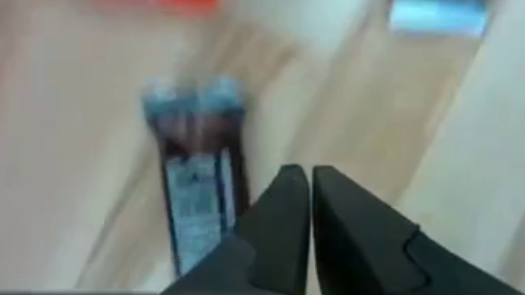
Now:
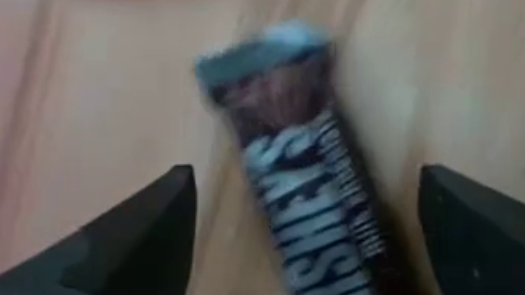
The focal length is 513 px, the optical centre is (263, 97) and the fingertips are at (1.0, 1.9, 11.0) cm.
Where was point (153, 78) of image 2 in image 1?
[100, 87]
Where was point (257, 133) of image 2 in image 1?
[175, 151]
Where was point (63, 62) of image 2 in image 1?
[25, 52]
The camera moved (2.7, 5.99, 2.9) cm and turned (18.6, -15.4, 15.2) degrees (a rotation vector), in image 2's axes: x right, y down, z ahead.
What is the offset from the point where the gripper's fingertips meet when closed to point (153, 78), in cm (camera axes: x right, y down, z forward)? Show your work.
In image 1: (100, 87)
Lens distortion: small
Corrected for the turn = (100, 87) rotated by (-18.6, 15.4, -15.2) degrees = (263, 280)
Parallax in y = 280 - 78 = 202 px
Pixels from centre = 280 - 97 = 183 px
Depth = (focal length · move down - pixels from centre · move ahead) / parallax = (513 · 5.99 - 183 · 2.9) / 202 = (3072.87 - 530.7) / 202 = 2542.17 / 202 = 12.6 cm
Right of the camera = (x - centre x) · depth / focal length = (153 - 263) · 12.6 / 513 = -2.7 cm
Down from the camera = (y - centre y) · depth / focal length = (78 - 97) · 12.6 / 513 = -0.5 cm
From the fingertips = (right, down, depth) - fingertips = (-2.7, -0.5, 12.6) - (1.0, 1.9, 11.0) = (-3.7, -2.4, 1.6) cm
If I closed now, would that point be between the fingertips? no
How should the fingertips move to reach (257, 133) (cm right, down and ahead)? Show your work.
In image 1: (175, 151)
Lens distortion: small
Corrected for the turn = (175, 151) rotated by (-18.6, 15.4, -15.2) degrees = (354, 335)
Parallax in y = 335 - 133 = 202 px
Pixels from centre = 335 - 97 = 238 px
Depth = (focal length · move down - pixels from centre · move ahead) / parallax = (513 · 5.99 - 238 · 2.9) / 202 = (3072.87 - 690.2) / 202 = 2382.67 / 202 = 11.8 cm
Right of the camera = (x - centre x) · depth / focal length = (257 - 263) · 11.8 / 513 = -0.1 cm
Down from the camera = (y - centre y) · depth / focal length = (133 - 97) · 11.8 / 513 = 0.8 cm
From the fingertips = (right, down, depth) - fingertips = (-0.1, 0.8, 11.8) - (1.0, 1.9, 11.0) = (-1.1, -1.1, 0.8) cm
If I closed now, would that point be between the fingertips? maybe
